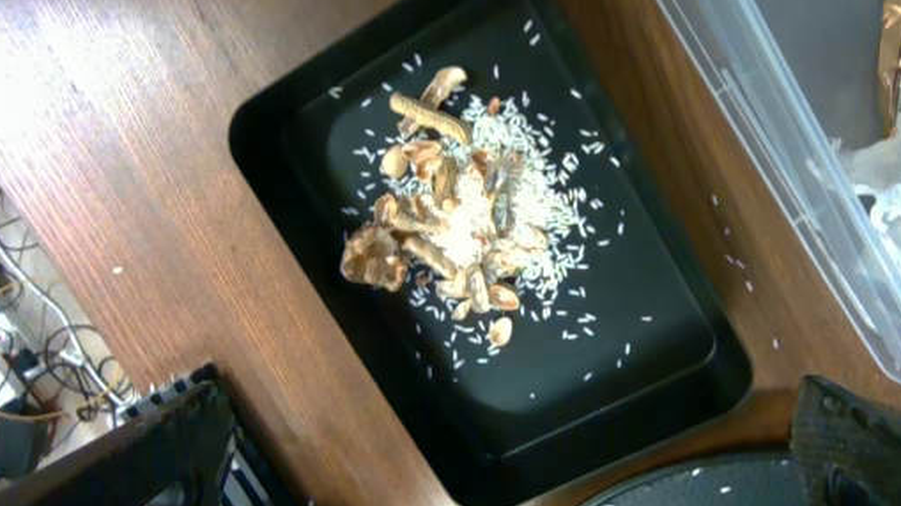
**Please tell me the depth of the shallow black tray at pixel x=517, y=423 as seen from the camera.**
~14.3 in.

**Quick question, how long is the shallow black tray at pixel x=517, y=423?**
~11.1 in.

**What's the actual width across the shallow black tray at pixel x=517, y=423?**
~7.6 in.

